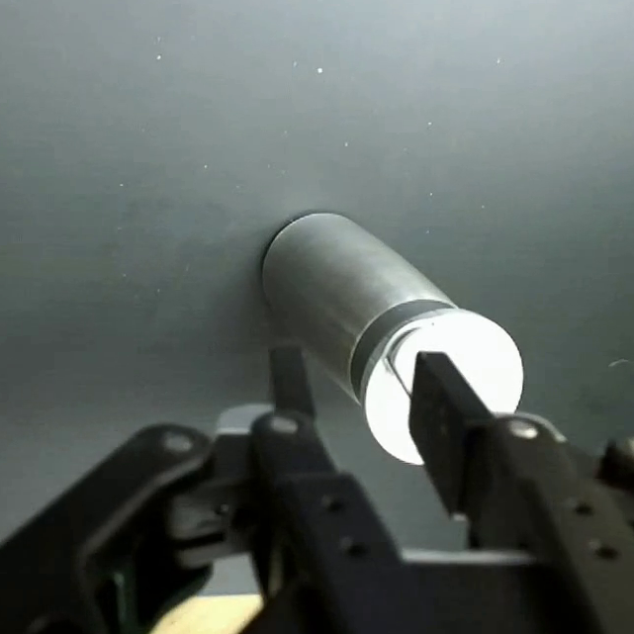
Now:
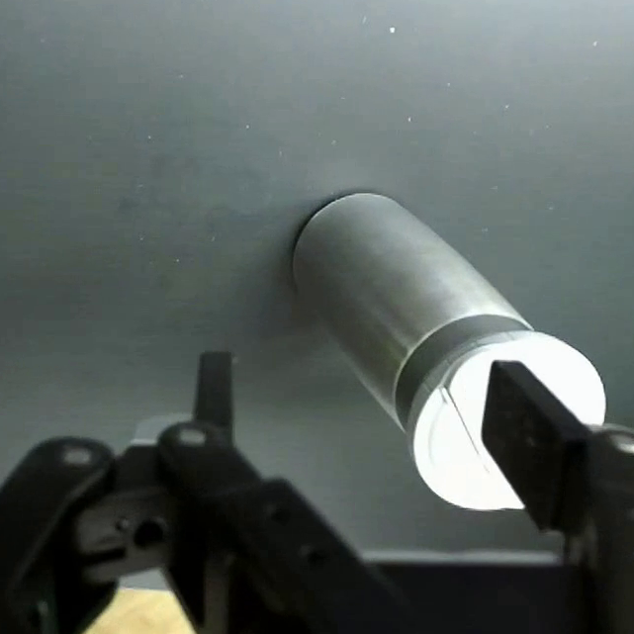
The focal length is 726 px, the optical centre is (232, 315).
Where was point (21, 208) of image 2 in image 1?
[16, 259]
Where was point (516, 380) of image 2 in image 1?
on the gripper
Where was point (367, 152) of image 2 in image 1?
[314, 177]
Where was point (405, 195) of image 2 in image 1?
[352, 210]
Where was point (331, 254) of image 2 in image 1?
[292, 268]
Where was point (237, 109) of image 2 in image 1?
[196, 153]
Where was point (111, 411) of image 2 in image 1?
[115, 433]
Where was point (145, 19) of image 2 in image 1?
[107, 86]
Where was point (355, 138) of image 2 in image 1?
[302, 166]
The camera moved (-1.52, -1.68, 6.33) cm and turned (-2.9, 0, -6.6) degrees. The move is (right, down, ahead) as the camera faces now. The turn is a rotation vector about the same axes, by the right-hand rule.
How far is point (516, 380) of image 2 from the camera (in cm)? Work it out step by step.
In image 1: it moves with the camera, so can't triangulate
Depth ~ 15.2 cm
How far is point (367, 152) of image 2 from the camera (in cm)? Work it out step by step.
In image 1: (314, 177)
Lens distortion: small
Corrected for the turn = (314, 177) rotated by (2.9, 0, 6.6) degrees = (332, 149)
Shift in x = 332 - 367 = -35 px
Pixels from centre = 332 - 232 = 100 px
Depth = (focal length * move right - pixels from centre * move ahead) / shift = (726 * (-1.52) - 100 * 6.33) / (-35) = (-1103.52 - 633) / (-35) = -1736.52 / (-35) = 49.6 cm
